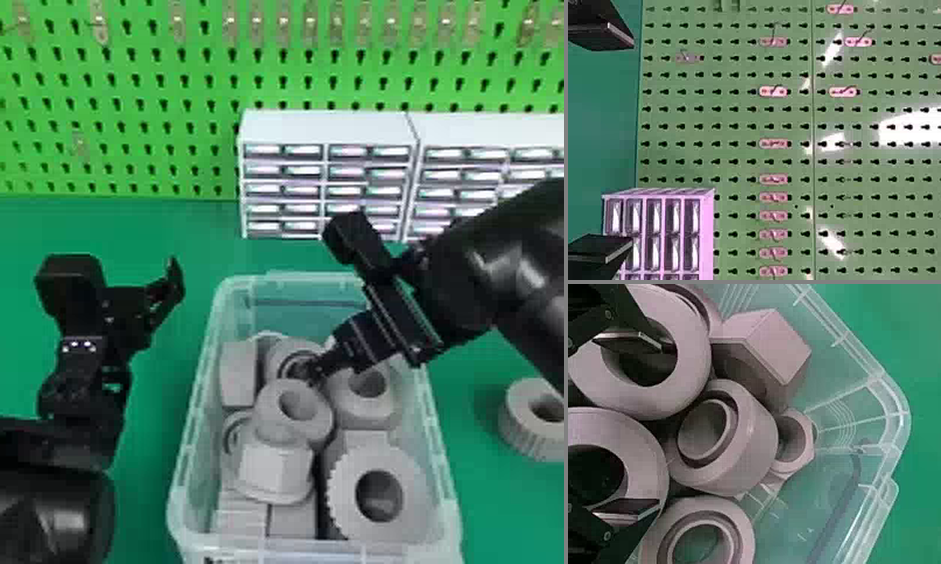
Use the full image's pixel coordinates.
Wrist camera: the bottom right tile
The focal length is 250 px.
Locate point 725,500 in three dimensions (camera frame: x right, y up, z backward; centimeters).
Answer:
(-2.6, -7.1, -23.4)

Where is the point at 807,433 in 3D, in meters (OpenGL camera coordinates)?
(0.059, -0.011, -0.276)

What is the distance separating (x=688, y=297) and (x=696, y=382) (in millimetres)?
106

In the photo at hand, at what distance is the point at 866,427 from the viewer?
0.245m

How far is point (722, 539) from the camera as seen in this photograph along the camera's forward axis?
9.93 inches

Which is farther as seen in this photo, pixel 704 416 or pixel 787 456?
pixel 787 456

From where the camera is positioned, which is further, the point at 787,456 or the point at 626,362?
the point at 787,456

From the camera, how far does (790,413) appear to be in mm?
271

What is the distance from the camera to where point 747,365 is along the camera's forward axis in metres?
0.219

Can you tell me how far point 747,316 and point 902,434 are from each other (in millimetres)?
170

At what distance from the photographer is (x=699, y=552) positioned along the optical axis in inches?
10.46

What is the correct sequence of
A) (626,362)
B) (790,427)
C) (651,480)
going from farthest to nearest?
1. (790,427)
2. (626,362)
3. (651,480)

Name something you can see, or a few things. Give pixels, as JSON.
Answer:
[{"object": "stepped ring", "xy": [759, 441]}]

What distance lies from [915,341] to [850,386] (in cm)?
32.9

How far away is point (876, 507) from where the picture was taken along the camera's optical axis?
0.623ft

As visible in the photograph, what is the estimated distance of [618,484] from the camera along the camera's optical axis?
222mm

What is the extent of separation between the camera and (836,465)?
0.814 feet

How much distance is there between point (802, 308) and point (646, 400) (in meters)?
0.145
